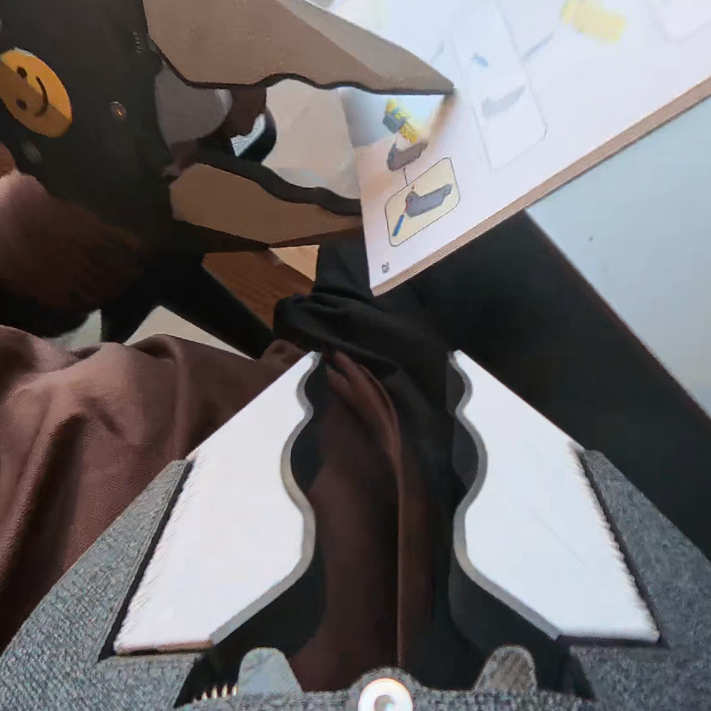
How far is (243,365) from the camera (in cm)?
27.6

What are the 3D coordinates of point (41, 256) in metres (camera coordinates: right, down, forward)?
(-0.193, -0.058, 0.318)

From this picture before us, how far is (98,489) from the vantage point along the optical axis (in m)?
0.182

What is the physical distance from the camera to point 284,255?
997mm

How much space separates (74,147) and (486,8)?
0.517ft

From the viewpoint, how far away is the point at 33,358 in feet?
0.778

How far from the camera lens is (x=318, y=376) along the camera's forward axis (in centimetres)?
12.5

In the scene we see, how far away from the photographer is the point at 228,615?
0.062m

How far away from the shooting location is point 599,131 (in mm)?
130

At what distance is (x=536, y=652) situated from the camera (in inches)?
2.30

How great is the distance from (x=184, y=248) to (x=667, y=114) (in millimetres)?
176

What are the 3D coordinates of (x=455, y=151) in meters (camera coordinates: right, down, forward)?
(0.035, -0.067, 0.166)

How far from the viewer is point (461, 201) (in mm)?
155

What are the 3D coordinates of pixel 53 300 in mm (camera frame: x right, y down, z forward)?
(-204, -34, 344)
